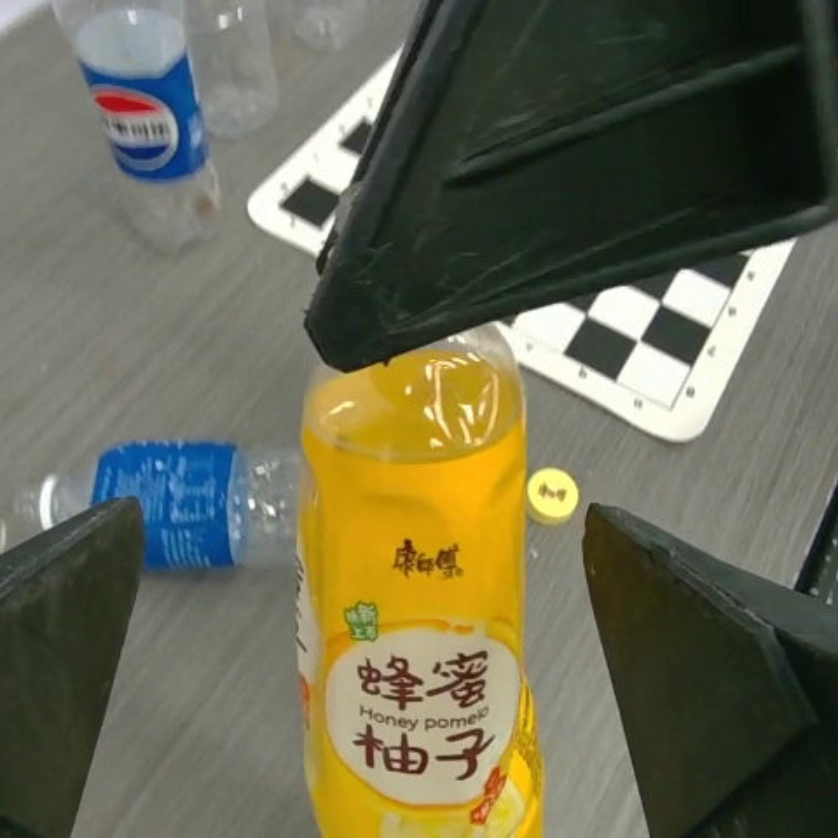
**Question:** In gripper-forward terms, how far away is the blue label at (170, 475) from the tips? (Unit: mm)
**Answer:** Roughly 137 millimeters.

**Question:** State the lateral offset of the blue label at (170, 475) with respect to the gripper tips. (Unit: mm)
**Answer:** Probably 97 millimeters left.

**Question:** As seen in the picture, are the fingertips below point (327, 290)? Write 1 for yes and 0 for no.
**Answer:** 1.

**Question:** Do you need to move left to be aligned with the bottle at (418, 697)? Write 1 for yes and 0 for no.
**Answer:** 0

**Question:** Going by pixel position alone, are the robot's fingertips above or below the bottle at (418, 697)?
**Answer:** In the shot, the robot's fingertips are above the bottle at (418, 697).

